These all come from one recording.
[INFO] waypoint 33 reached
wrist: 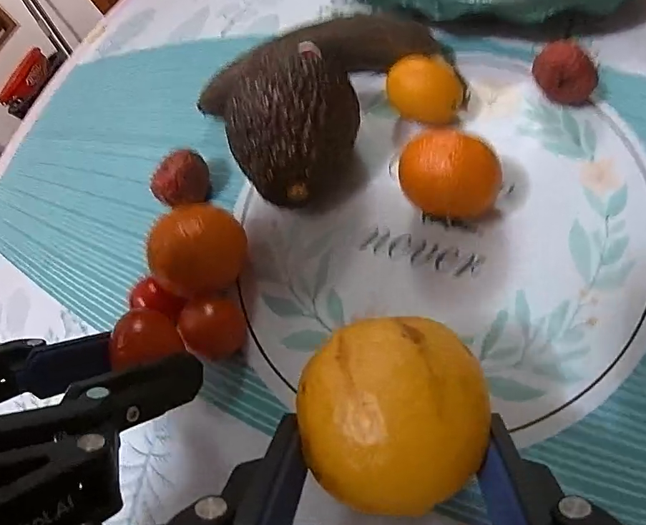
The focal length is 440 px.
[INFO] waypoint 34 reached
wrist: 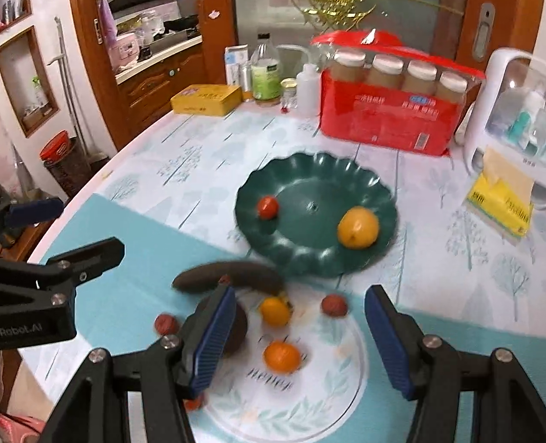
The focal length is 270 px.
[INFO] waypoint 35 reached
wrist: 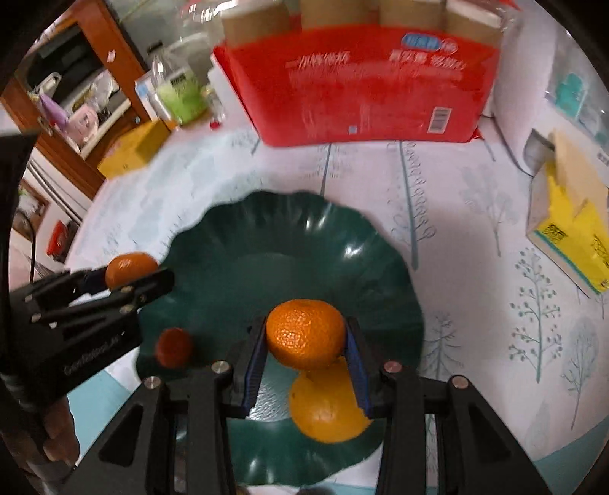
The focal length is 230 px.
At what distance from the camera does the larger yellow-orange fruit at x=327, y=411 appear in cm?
Maybe 10.1 centimeters.
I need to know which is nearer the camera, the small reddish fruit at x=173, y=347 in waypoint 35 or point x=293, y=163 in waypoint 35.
The small reddish fruit at x=173, y=347 in waypoint 35, it seems.
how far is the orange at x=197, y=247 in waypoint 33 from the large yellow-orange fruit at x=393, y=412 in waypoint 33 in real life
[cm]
They're about 11.4 centimeters apart.
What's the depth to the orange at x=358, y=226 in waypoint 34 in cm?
The orange at x=358, y=226 in waypoint 34 sits about 31.9 centimeters away.
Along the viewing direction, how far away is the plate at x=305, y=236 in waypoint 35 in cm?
The plate at x=305, y=236 in waypoint 35 sits about 19.2 centimeters away.
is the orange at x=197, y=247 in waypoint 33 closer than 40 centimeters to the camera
Yes
